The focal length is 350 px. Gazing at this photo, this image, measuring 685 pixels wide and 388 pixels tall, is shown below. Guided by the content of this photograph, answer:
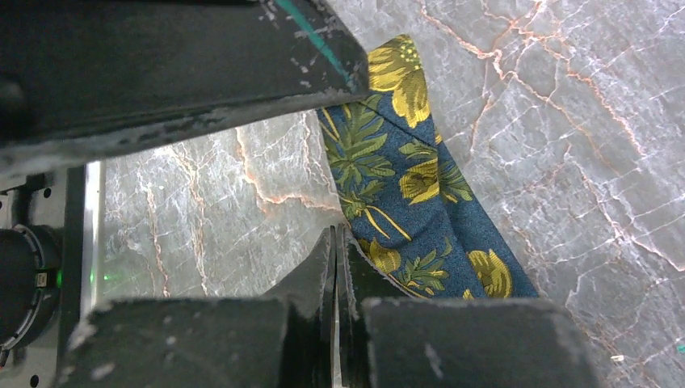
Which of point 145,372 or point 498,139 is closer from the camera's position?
point 145,372

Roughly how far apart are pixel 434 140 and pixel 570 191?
0.225 ft

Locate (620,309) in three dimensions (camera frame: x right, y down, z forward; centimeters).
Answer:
(9.8, 4.0, 12.1)

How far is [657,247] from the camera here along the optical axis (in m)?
0.121

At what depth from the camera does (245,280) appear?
165 mm

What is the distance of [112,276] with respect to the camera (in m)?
0.189

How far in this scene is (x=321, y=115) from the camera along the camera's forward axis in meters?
0.094

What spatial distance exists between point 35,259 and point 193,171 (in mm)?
95

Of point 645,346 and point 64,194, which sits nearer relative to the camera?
point 645,346

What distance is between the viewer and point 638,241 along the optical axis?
0.123 meters

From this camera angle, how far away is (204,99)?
63 mm

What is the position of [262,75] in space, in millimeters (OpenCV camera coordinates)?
(-16, -25, 72)

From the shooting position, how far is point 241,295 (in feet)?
0.540

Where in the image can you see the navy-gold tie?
[405, 186]

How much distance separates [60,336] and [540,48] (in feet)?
0.888

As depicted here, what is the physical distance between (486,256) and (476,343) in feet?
0.351

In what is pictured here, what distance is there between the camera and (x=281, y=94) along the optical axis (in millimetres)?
76
